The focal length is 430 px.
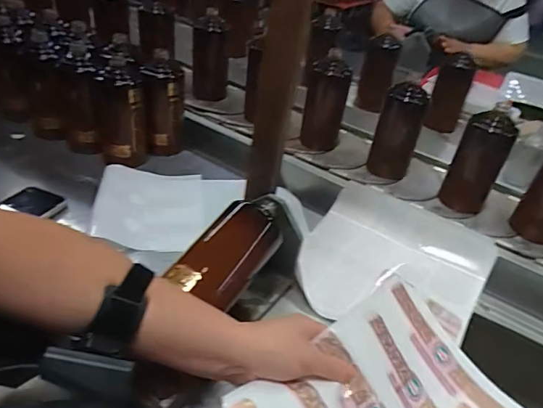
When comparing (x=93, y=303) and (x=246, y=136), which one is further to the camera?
(x=246, y=136)

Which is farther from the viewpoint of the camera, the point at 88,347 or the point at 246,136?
the point at 246,136

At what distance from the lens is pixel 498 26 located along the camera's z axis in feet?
4.739

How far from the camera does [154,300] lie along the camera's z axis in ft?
1.243

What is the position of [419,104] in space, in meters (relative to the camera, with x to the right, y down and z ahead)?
(0.266, -0.179, 0.763)

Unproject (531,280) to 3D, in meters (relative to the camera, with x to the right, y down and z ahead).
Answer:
(0.402, 0.118, 0.650)

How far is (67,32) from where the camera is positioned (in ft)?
2.607

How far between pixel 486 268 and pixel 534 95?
3.772 ft

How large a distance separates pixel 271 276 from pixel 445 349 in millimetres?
239

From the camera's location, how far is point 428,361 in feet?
1.642

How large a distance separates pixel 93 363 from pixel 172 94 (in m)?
0.529

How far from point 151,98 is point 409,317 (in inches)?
21.74

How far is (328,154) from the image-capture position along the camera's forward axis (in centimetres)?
85.6

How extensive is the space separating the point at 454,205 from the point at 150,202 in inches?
21.70

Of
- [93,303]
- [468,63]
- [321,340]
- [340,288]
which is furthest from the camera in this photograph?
[468,63]

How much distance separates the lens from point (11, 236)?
1.084 ft

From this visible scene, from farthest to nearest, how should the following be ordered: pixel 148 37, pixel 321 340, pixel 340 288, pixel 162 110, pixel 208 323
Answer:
pixel 148 37 > pixel 162 110 > pixel 340 288 > pixel 321 340 > pixel 208 323

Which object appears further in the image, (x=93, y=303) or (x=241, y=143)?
(x=241, y=143)

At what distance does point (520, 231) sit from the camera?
2.391 feet

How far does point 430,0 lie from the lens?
1453mm

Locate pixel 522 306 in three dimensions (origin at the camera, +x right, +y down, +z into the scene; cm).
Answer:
(38.7, 15.7, 65.0)

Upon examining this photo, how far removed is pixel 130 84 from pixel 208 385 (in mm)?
484

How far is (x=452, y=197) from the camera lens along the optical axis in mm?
793
